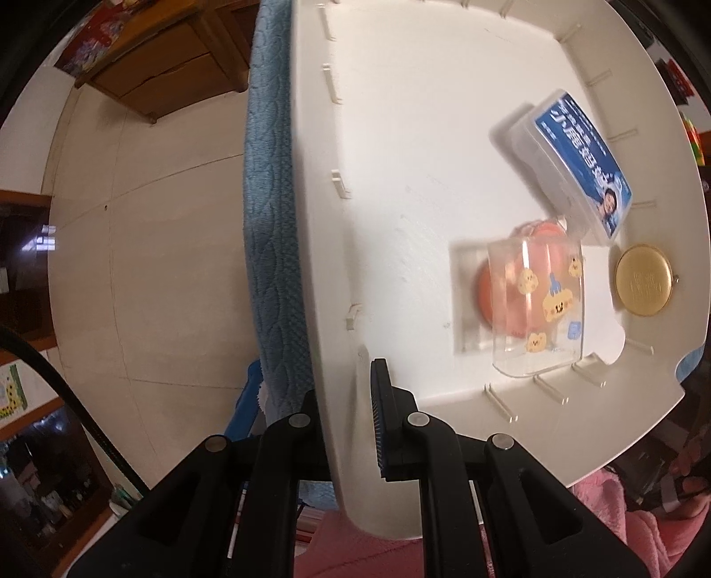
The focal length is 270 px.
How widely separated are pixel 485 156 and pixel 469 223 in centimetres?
4.5

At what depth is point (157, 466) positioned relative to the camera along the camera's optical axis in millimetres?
991

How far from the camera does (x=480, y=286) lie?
144 mm

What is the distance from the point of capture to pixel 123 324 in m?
0.893

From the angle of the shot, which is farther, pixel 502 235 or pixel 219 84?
pixel 219 84

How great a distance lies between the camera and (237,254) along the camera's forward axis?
874 mm

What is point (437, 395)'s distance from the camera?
6.10 inches

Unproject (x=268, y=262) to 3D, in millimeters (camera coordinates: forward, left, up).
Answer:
(147, 50, 20)

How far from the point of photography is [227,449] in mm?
63

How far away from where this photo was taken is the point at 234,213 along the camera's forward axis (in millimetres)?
861

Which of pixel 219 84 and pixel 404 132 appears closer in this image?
pixel 404 132

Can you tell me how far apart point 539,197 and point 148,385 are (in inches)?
55.36

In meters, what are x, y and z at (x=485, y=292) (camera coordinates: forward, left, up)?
(0.143, -0.073, 0.003)

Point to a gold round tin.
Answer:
(642, 280)

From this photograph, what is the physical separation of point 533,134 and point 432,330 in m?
0.130

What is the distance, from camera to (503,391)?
0.513 feet

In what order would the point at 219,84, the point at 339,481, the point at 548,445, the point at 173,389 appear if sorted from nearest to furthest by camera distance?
the point at 339,481 < the point at 548,445 < the point at 219,84 < the point at 173,389

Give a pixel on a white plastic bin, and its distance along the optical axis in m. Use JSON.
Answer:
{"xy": [400, 134], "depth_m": 0.133}

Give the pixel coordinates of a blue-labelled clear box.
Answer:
(573, 165)
